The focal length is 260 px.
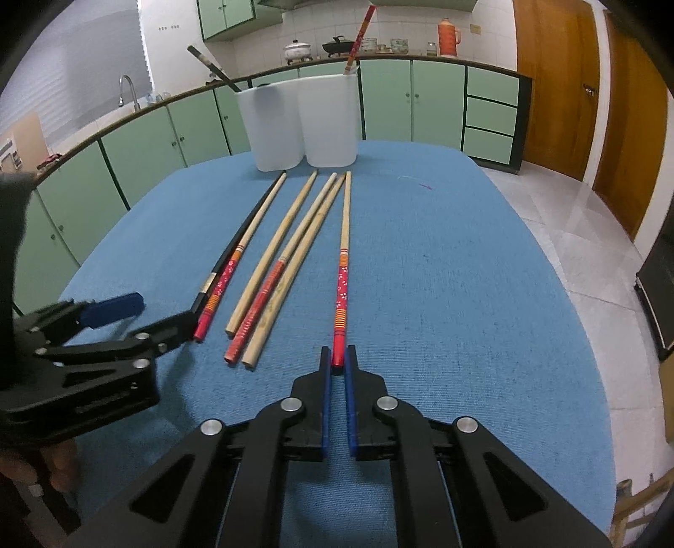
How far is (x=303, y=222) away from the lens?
20.9 cm

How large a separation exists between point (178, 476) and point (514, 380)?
0.145 metres

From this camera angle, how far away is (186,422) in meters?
0.105

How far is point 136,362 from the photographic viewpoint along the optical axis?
0.080 m

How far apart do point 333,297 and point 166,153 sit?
163.2 cm

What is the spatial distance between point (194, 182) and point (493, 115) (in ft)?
5.920

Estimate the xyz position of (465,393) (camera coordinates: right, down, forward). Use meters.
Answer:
(0.061, 0.051, 0.105)

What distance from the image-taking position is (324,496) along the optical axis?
0.081m

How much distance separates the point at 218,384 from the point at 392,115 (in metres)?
1.918

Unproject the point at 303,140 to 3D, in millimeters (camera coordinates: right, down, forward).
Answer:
(-44, -192, 298)

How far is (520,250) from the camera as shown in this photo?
0.168 meters

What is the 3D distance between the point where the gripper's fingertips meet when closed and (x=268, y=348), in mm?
39

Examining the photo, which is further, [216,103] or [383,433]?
[216,103]

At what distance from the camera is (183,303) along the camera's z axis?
16.6cm

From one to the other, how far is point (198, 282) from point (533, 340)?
0.765ft

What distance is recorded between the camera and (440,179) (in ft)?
0.846

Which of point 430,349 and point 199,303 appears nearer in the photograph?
point 430,349

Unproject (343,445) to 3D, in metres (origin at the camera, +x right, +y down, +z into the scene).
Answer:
(0.003, 0.068, 0.097)

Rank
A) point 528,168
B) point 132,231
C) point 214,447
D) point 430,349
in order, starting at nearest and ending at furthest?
1. point 214,447
2. point 430,349
3. point 132,231
4. point 528,168

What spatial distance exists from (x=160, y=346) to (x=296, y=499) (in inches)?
3.85

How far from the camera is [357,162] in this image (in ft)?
1.018

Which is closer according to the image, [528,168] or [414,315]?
[414,315]

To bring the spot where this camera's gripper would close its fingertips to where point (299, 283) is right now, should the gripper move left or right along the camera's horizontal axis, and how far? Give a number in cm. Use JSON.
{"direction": "left", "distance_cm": 2.5}

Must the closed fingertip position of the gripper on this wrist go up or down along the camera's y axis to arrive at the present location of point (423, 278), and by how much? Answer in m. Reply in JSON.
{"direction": "up", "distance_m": 0.042}

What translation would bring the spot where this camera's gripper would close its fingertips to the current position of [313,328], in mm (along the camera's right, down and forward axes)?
(-14, -13, 12)

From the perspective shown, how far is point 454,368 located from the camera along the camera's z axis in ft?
0.377

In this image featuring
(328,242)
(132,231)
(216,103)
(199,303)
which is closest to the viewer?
(199,303)
